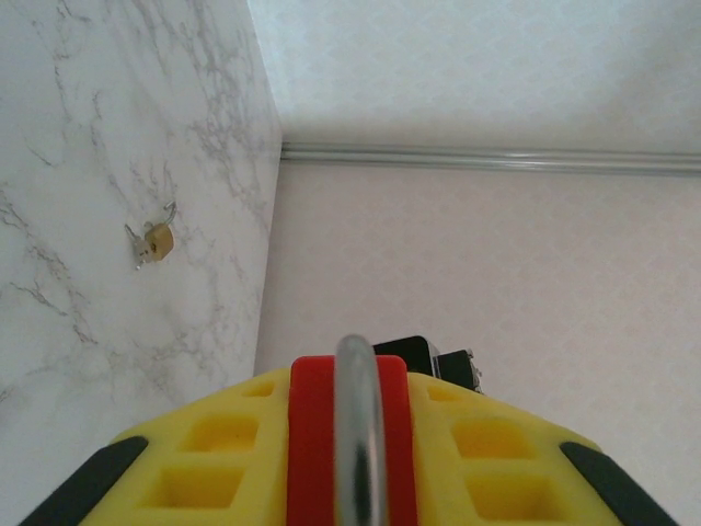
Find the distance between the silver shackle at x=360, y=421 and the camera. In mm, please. 60 mm or so.
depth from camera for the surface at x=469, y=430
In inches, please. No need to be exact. Depth: 3 in.
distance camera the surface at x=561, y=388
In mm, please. I'd say 754 mm.
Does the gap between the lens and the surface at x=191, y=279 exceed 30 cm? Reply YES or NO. YES
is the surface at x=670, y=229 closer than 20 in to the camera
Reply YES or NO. NO
